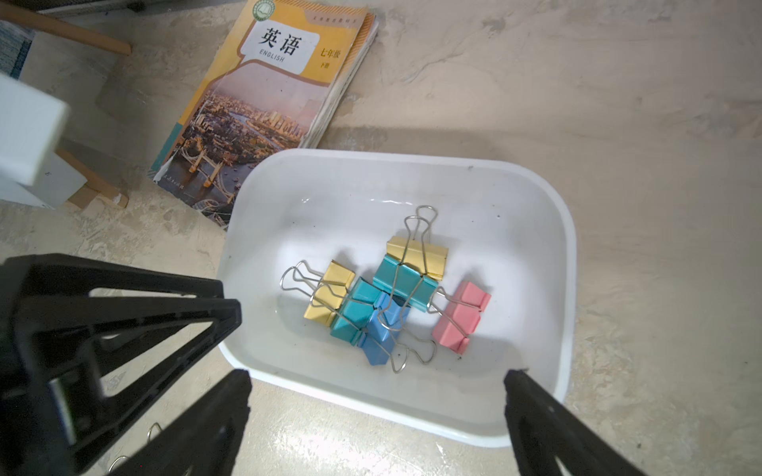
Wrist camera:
Question: how much the gripper must go left-right, up-down and front-back for touching the book at (263, 104)? Reply in plain English.
Answer: The fingertips need to go 131 millimeters left, 76 millimeters up and 268 millimeters forward.

Question: Tell me how much farther the gripper must advance to line up with the blue clip at (414, 283). Reply in plain English.
Answer: 123 millimeters from the fingertips.

Question: Exercise: find the lateral displacement from the fingertips to the blue clip at (414, 283). Reply in plain English.
Answer: It's 30 millimeters right.

